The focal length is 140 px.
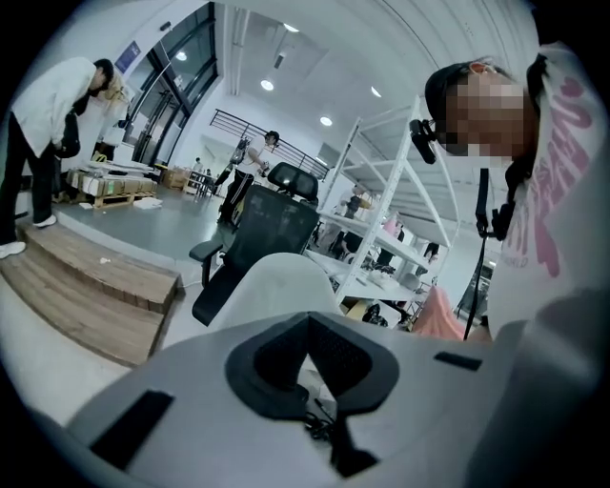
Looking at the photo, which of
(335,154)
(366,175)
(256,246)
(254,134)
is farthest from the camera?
(335,154)

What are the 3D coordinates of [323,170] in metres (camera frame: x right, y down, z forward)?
(0.870, -3.454, 6.547)

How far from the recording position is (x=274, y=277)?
370 mm

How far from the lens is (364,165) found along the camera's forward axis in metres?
0.882

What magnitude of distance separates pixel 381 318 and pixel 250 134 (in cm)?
701.8

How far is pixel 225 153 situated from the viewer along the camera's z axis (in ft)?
15.589

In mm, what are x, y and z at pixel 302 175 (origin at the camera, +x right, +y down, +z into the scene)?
(-22, -434, 907)

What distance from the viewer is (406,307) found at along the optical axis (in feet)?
6.535

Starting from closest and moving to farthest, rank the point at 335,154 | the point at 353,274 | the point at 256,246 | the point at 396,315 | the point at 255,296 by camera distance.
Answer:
1. the point at 255,296
2. the point at 353,274
3. the point at 256,246
4. the point at 396,315
5. the point at 335,154

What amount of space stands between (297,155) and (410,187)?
6.334 m

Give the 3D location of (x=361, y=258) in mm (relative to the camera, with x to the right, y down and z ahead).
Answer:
(280, 93, 684)

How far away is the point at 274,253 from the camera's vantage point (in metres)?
0.901

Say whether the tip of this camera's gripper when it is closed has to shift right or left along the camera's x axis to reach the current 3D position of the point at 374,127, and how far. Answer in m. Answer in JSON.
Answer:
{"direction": "right", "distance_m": 0.548}

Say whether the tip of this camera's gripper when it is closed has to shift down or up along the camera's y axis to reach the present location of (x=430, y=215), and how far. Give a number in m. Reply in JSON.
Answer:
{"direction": "up", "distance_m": 0.276}

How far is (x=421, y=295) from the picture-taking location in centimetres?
152.2

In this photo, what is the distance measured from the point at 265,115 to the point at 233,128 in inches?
58.35

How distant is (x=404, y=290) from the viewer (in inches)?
59.81

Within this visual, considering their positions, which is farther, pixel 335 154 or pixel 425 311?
pixel 335 154

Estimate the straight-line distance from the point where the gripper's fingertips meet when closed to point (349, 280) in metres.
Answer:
0.644

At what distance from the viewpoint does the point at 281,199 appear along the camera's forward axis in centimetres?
89.2

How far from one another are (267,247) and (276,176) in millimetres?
457

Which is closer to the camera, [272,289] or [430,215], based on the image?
[272,289]

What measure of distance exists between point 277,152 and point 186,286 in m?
6.351

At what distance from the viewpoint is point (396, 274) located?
2.131m

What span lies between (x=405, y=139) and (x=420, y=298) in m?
1.777

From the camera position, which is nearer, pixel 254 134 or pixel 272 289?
pixel 272 289

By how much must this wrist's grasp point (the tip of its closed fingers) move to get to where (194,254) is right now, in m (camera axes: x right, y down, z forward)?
(-0.420, 0.001, 0.340)
